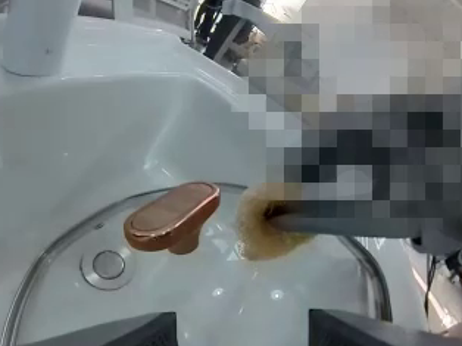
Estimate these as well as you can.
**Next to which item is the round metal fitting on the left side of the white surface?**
The round metal fitting is next to the copper-coloured object with a flat, rounded top.

**What width must the gripper clear to close on the knob located at (172, 215)? Give it in cm. Round it. Digits only.**
5

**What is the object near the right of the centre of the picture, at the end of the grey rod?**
It is a fuzzy, tan-brown object resembling a brush head or sponge.

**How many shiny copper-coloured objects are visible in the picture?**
One.

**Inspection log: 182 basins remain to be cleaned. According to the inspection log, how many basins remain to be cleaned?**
182 basins.

